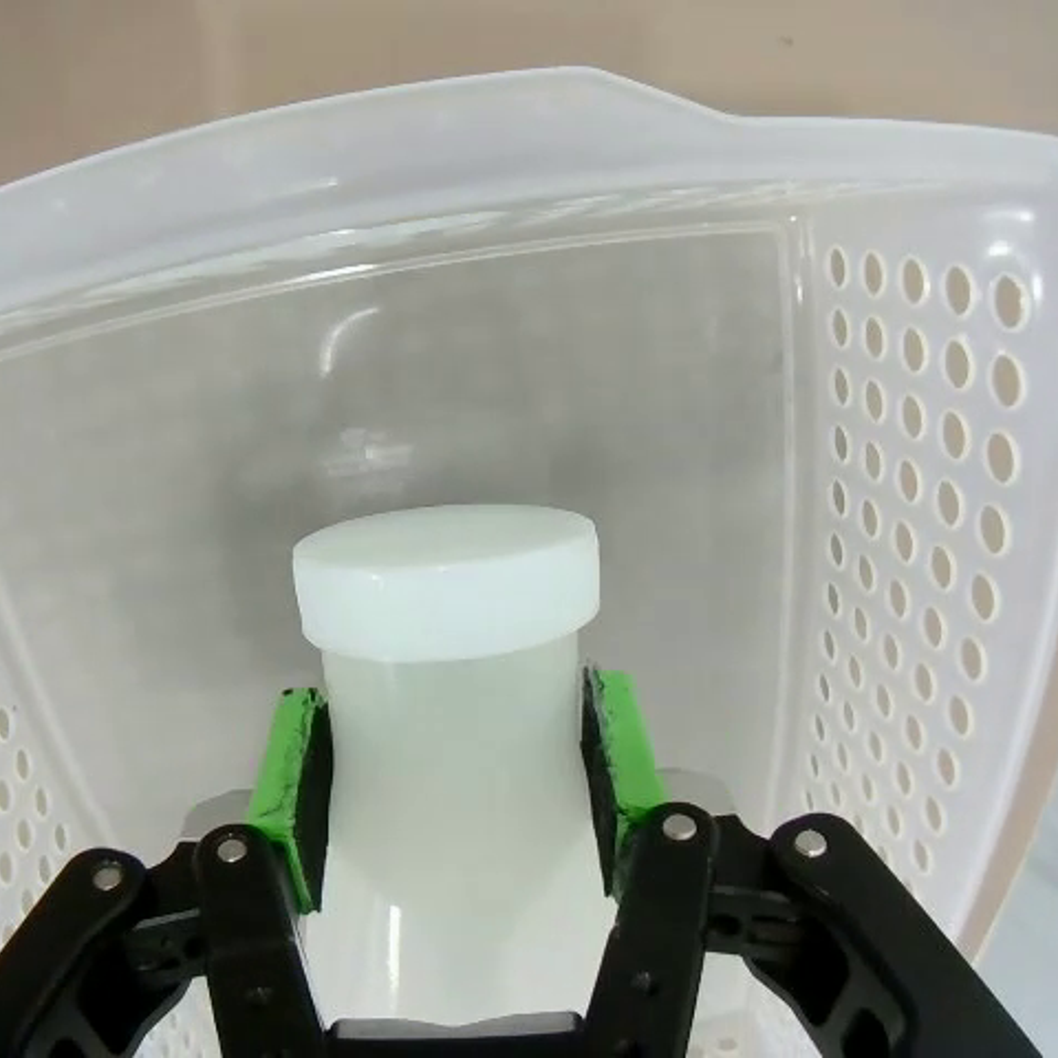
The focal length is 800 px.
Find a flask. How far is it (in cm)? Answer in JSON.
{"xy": [444, 578], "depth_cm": 11.9}
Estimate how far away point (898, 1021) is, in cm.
6.5
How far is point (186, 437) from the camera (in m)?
0.15
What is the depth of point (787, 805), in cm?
19.8
